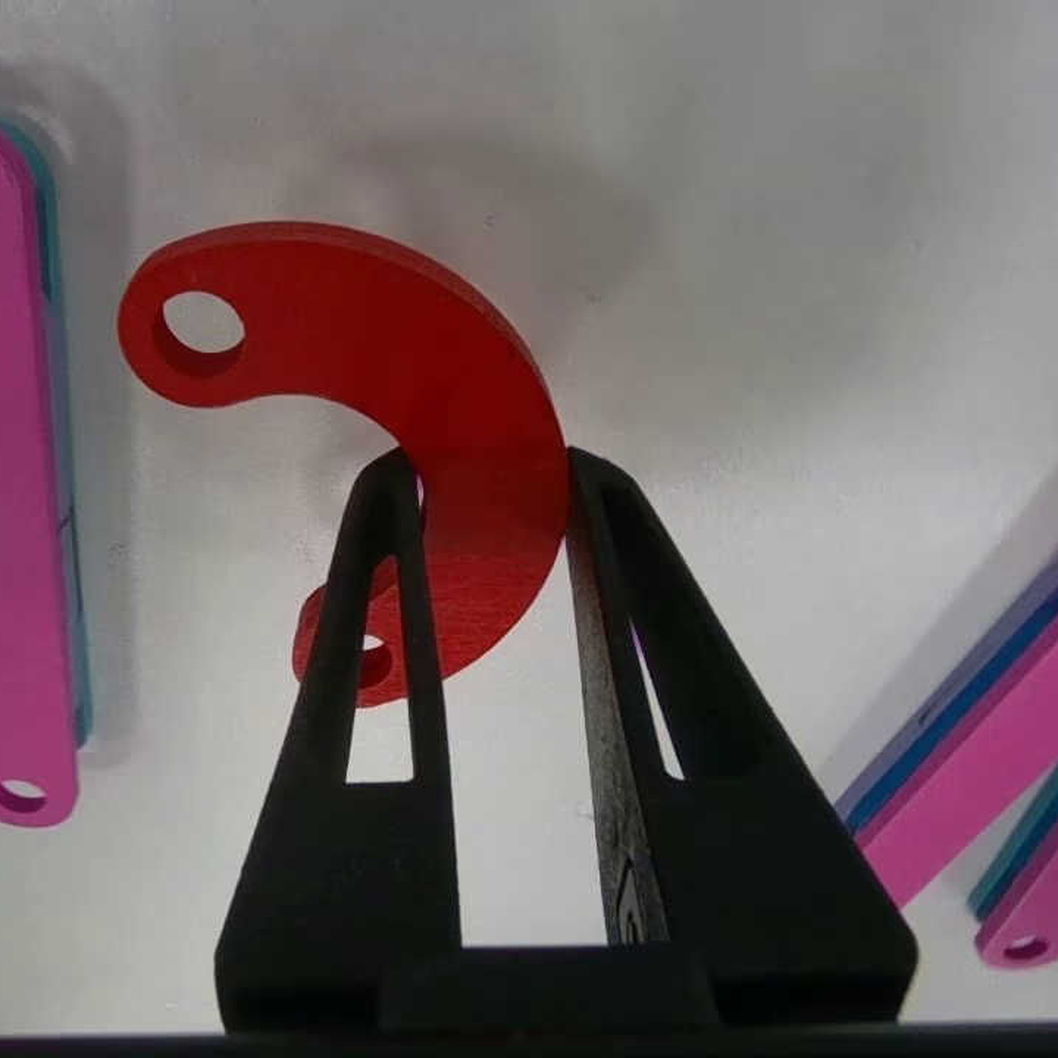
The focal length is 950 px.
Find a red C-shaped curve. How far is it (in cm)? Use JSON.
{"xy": [381, 335], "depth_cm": 10.9}
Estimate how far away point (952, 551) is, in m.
0.157
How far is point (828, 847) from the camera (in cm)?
7.3
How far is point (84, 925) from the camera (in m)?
0.221
